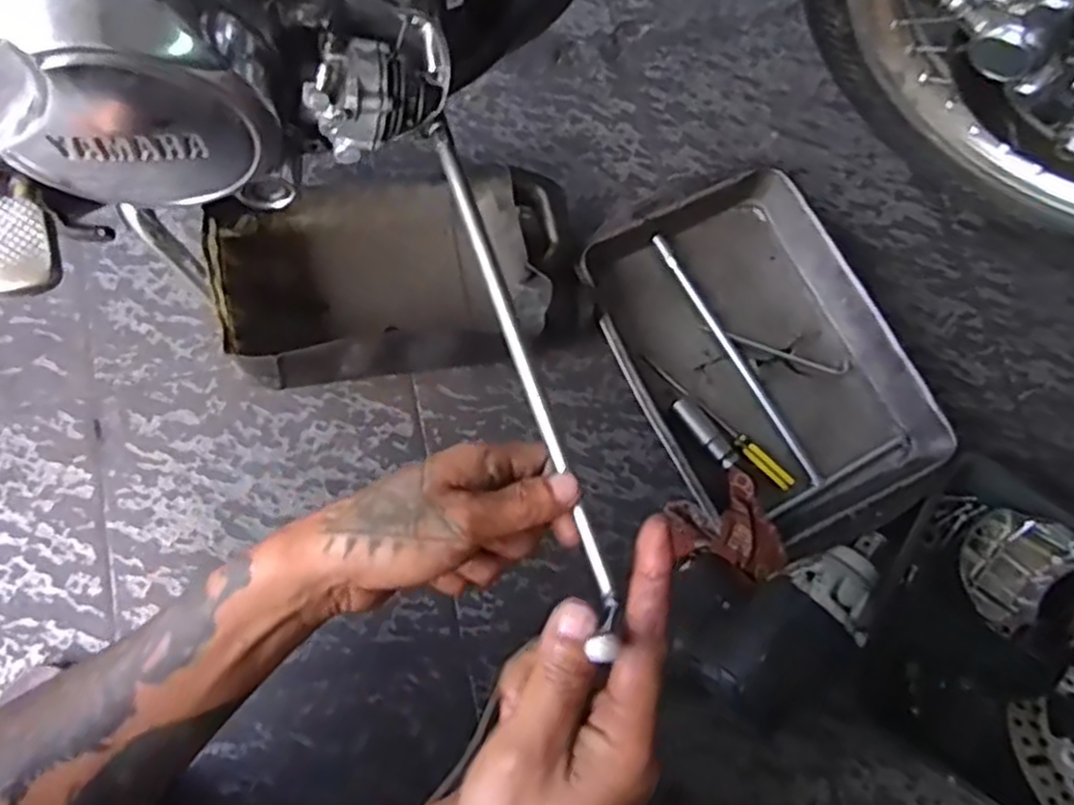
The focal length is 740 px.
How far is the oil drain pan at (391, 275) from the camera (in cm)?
68.8
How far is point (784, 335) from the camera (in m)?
0.697
